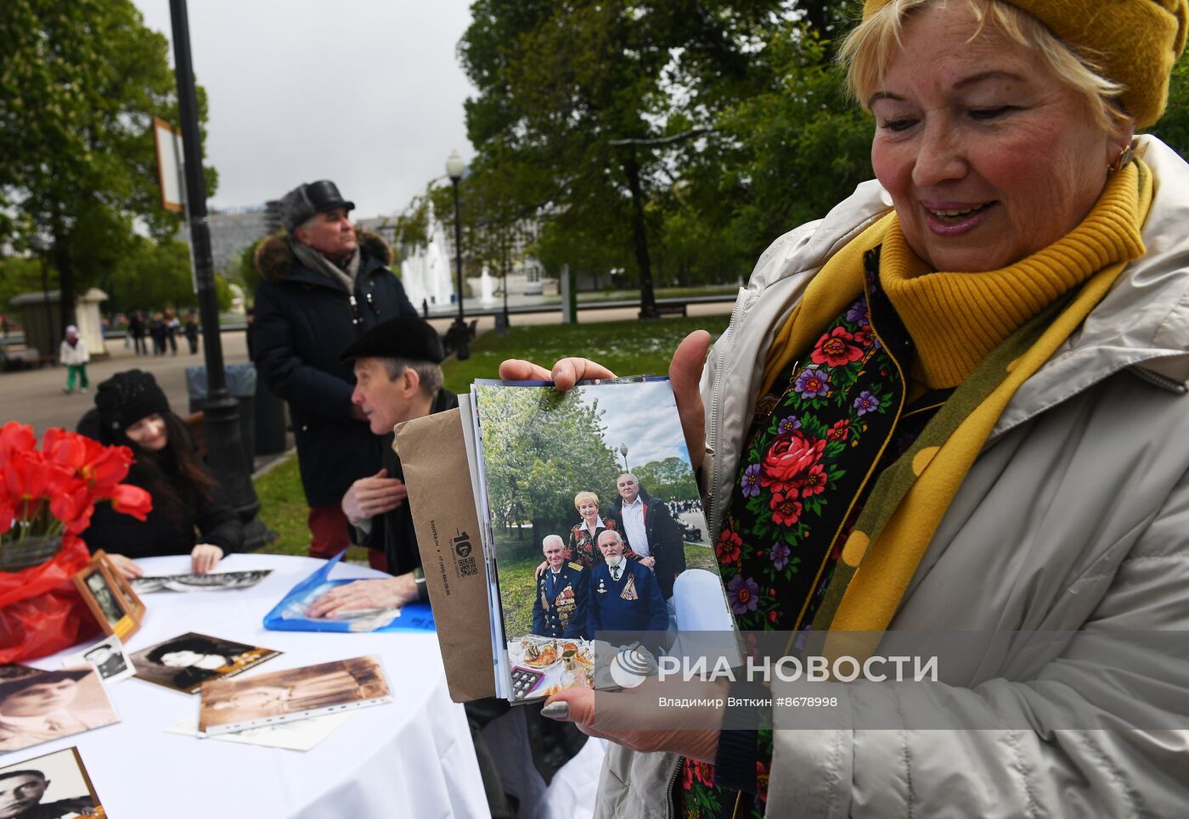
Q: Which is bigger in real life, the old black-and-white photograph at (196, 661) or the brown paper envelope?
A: The brown paper envelope.
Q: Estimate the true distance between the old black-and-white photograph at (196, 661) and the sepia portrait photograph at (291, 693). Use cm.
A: 18.7 cm.
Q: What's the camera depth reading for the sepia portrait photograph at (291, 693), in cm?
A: 117.5 cm.
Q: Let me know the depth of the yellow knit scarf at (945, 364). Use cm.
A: 76.1 cm.
